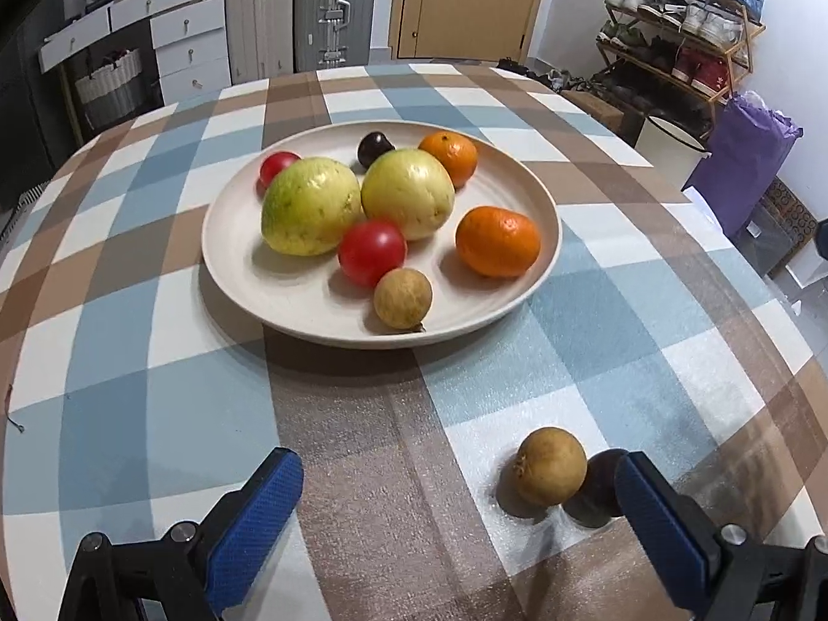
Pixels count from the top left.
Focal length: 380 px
quick one: does the dark fruit at 599,499 move right or left to get to the small brown longan?

left

If the robot picked up the dark fruit at 599,499, would it need to carry it left or right to reach the dark plum?

left

Assess: is the small brown longan narrow enough for a finger spread of 5 centimetres? (yes/no)

Yes.

Image-space vertical direction needed to move the dark plum onto the small brown longan: up or down?

down

Against the dark plum, is the small brown longan nearer to or farther from the camera? Reply closer or farther.

closer

To be at the dark plum, must the dark fruit at 599,499 go farther from the camera or closer to it?

farther

In the image, is the small brown longan up or down from the dark fruit at 599,499?

up

